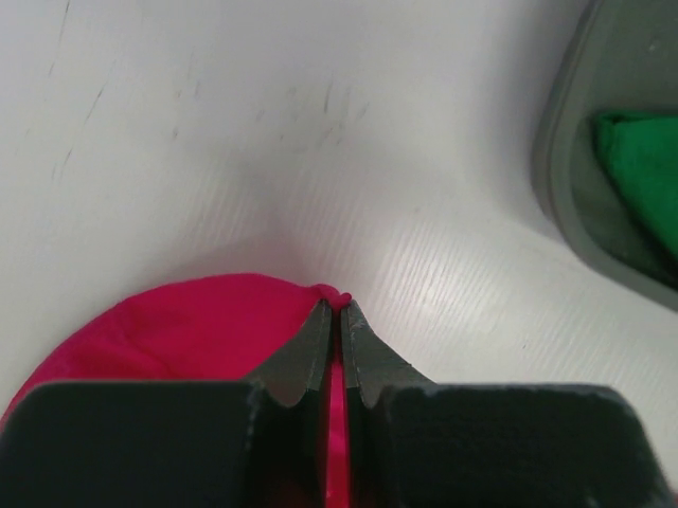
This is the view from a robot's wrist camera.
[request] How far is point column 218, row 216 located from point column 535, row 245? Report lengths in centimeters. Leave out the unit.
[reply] 18.9
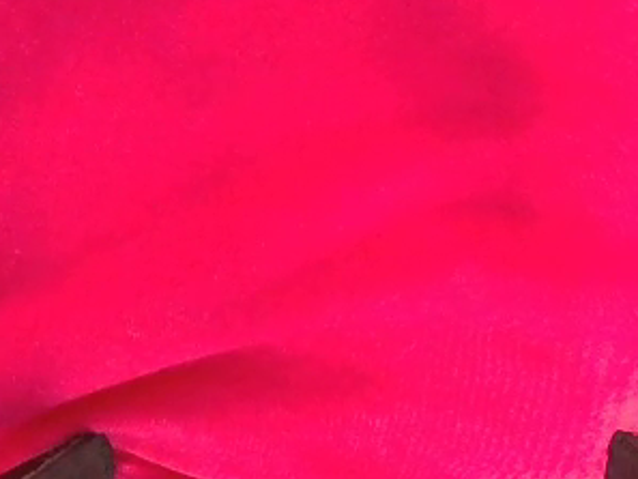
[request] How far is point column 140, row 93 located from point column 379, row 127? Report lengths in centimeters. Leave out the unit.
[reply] 3.7
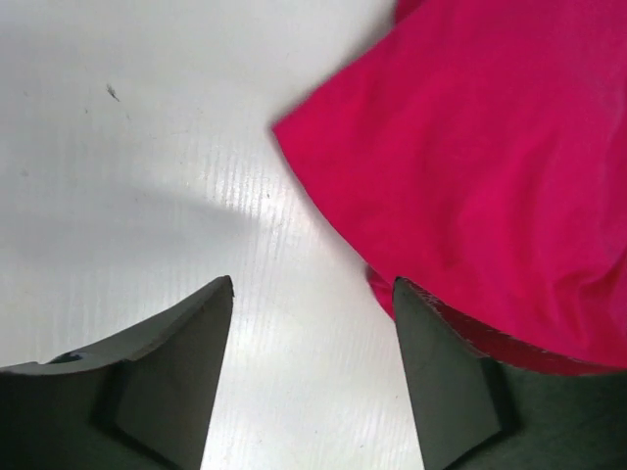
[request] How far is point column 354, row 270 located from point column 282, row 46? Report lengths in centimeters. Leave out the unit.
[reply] 13.6
